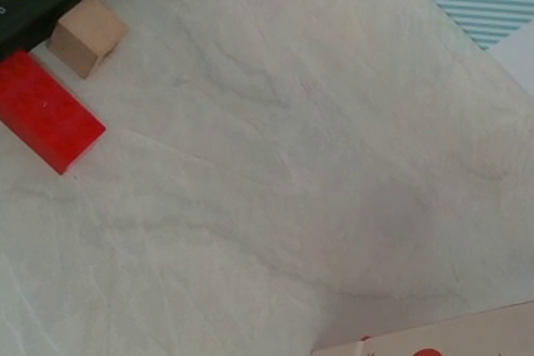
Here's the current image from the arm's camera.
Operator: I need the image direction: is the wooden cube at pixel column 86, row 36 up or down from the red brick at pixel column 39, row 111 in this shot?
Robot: Up.
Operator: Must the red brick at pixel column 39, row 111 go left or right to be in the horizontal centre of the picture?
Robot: Right.
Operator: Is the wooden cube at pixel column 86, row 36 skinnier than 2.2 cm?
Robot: No.
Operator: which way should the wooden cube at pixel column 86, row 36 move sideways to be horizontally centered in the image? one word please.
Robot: Right.
